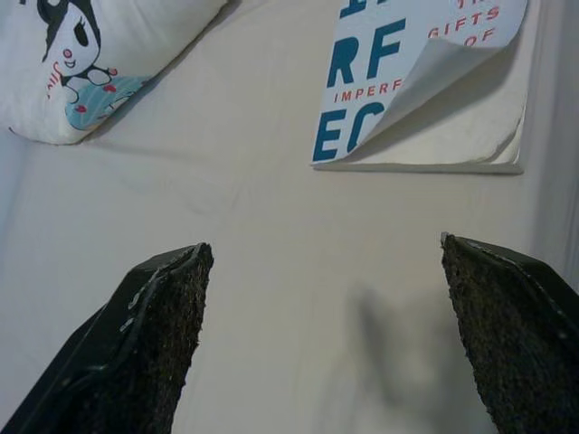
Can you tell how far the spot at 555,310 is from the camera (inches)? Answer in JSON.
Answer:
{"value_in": 2.5}
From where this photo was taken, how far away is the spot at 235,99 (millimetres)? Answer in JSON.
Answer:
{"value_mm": 372}
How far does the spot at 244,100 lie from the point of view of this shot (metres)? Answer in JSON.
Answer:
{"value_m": 0.363}
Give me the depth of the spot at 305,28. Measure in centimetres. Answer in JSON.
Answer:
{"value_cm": 33.2}
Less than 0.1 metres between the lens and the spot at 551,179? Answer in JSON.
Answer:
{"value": false}
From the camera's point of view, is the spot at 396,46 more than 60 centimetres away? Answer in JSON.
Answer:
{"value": false}
